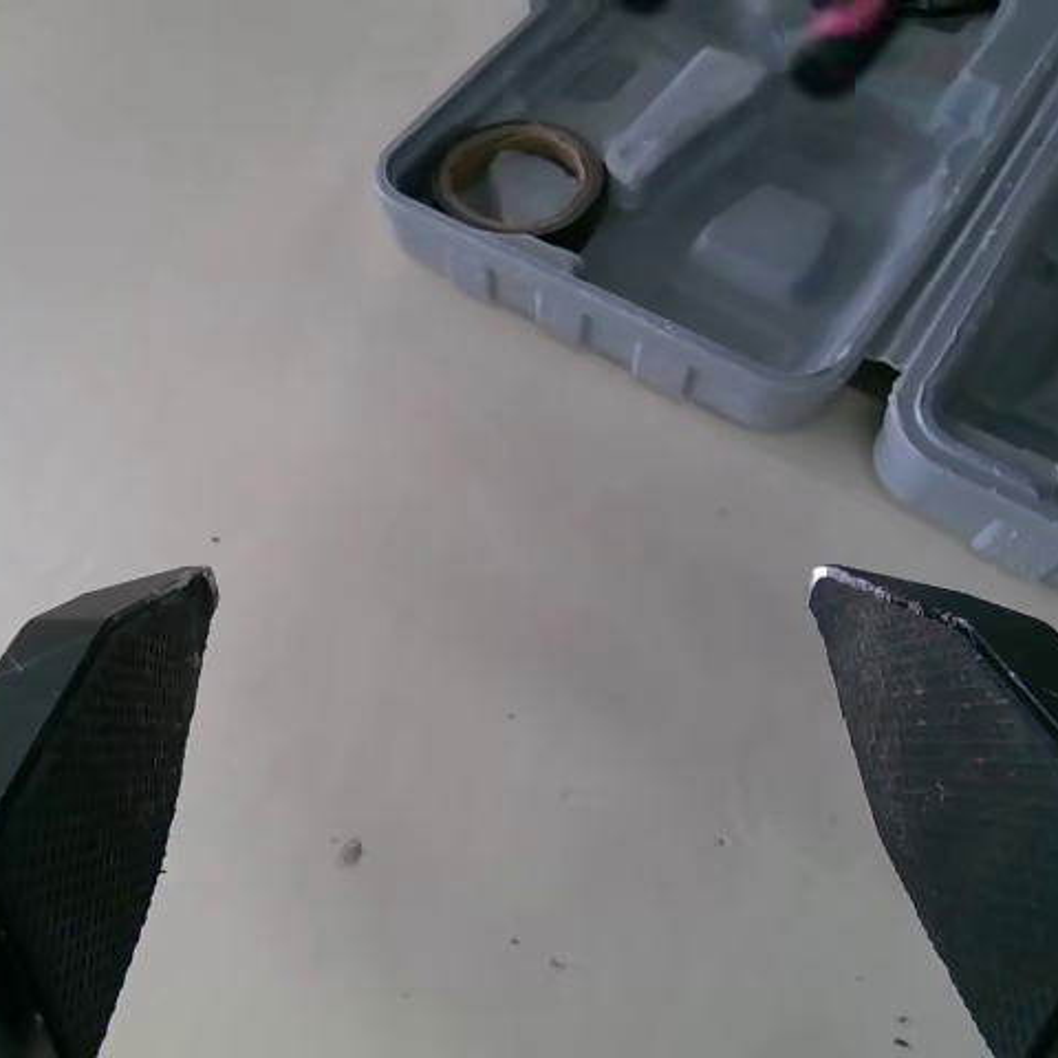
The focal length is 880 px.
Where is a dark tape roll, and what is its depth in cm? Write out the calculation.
Location: (556, 144)
Edge pixels: (441, 159), (604, 198)
Span in pixels = sqrt((604 - 441)**2 + (198 - 159)**2) = 168 px
True span ~ 4.1 cm
Distance from the camera = focal length * true span / span in pixels = 880 * 4.1 / 168 = 21.5 cm
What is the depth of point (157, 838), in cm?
8.3
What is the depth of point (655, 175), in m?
0.21
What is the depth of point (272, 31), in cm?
26.6
